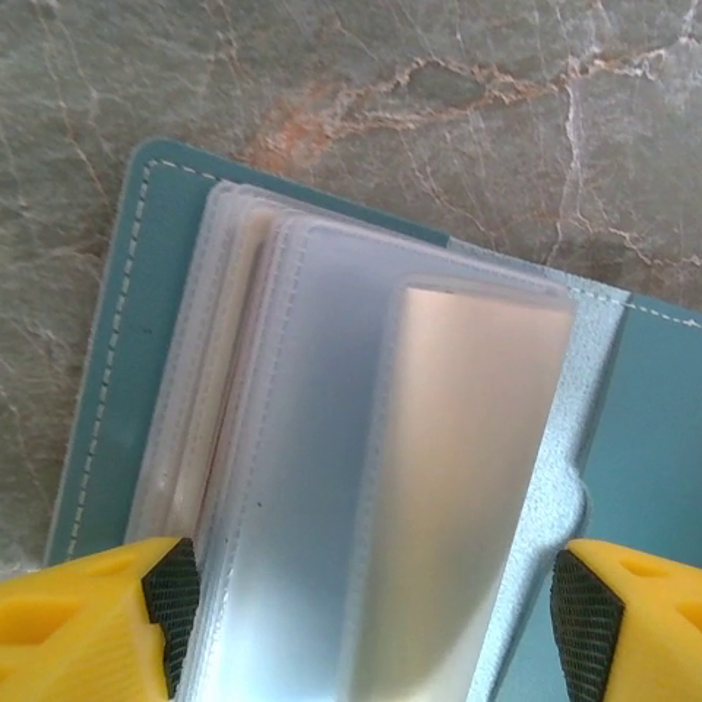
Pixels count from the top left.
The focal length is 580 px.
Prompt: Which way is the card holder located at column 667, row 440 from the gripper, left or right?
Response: right

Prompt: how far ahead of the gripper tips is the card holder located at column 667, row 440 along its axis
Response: 4.1 cm

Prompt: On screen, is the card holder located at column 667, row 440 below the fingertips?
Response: no

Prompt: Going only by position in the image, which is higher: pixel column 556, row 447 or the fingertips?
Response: pixel column 556, row 447

